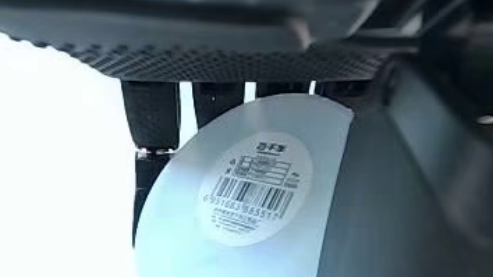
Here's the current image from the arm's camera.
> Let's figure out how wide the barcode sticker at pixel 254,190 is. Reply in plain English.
That'd be about 3.3 centimeters.
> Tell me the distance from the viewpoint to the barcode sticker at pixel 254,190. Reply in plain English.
Its depth is about 10.4 centimeters.
